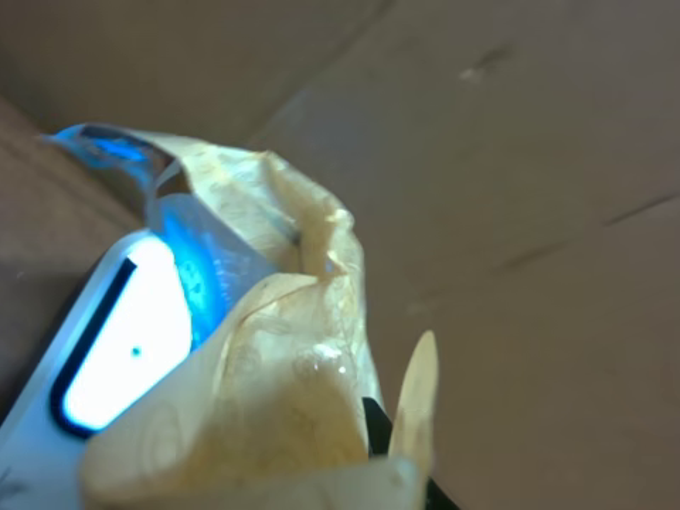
**Measure how far pixel (510, 53) and pixel (254, 46) are from each other.
(1) 6.6 centimeters
(2) 11.4 centimeters**
2

**How far is pixel (568, 459) from where the picture was taken?
(1) 59.0 centimeters
(2) 10.7 centimeters
(3) 18.9 centimeters
(4) 33.4 centimeters**
4

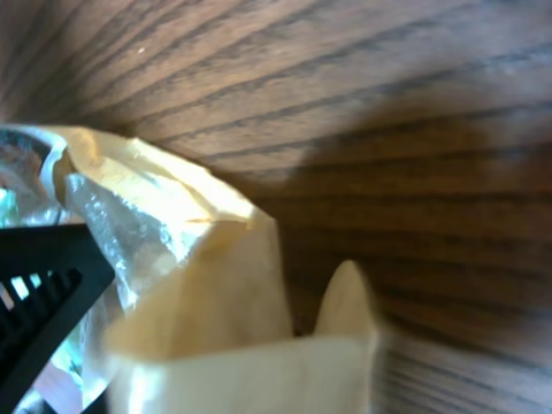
**Measure how far pixel (139, 393) and pixel (120, 120) are from each other.
(1) 8.7 centimeters
(2) 5.9 centimeters**
1

**How far is pixel (361, 18) from where the picture was taken?
(1) 6.4 centimeters
(2) 10.7 centimeters
(3) 17.9 centimeters**
1

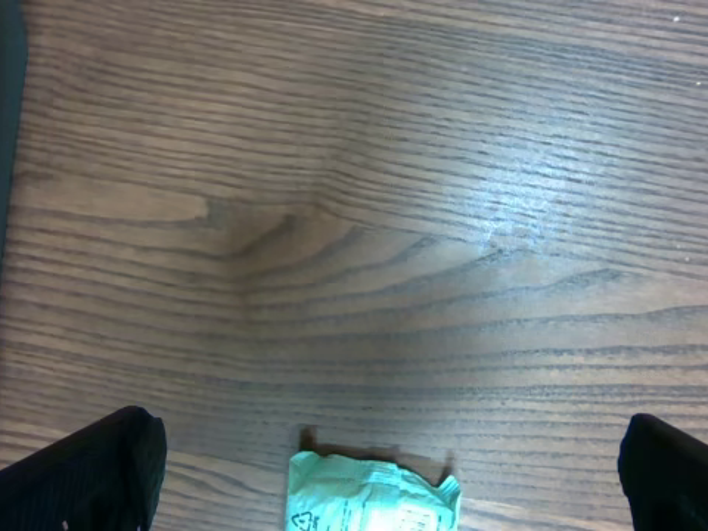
**Measure how far pixel (267, 165) and pixel (415, 158) are from each other.
(1) 3.5 centimeters
(2) 6.5 centimeters**
2

**How far is pixel (593, 74) from where the picture was taken?
(1) 9.7 centimeters
(2) 13.8 centimeters
(3) 19.7 centimeters
(4) 6.8 centimeters**
3

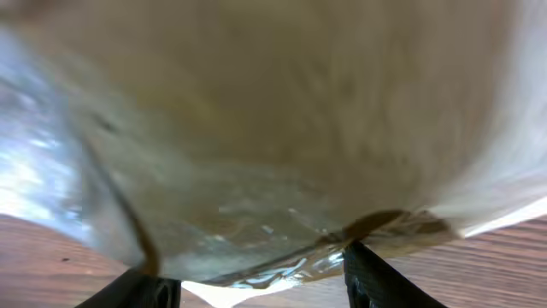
**Measure how far pixel (327, 269) and pixel (443, 35) are from each other.
(1) 12.5 centimeters
(2) 8.6 centimeters**
2

**How far is pixel (282, 168) from where the picture was taken?
(1) 16.6 centimeters
(2) 8.1 centimeters
(3) 3.9 centimeters
(4) 1.9 centimeters**
2

